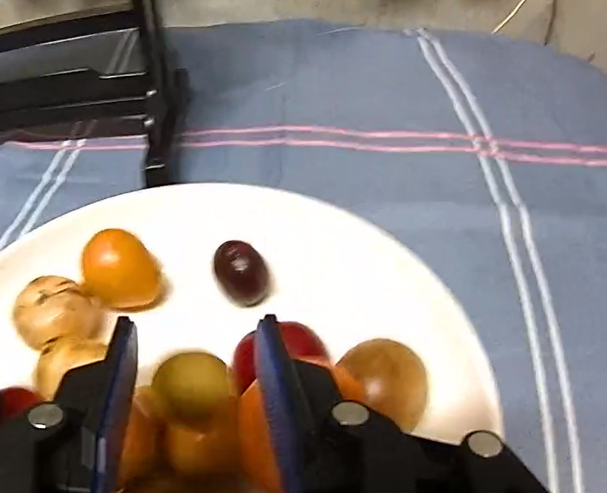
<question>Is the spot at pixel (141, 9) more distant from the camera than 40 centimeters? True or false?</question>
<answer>False</answer>
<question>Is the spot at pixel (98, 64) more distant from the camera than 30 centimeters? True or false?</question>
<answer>True</answer>
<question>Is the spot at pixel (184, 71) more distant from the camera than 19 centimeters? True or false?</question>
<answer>True</answer>
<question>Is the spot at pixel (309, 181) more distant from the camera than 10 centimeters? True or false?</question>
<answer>True</answer>
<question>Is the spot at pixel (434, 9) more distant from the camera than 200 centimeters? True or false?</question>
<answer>False</answer>
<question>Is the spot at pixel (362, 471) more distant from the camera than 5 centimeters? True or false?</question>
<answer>True</answer>
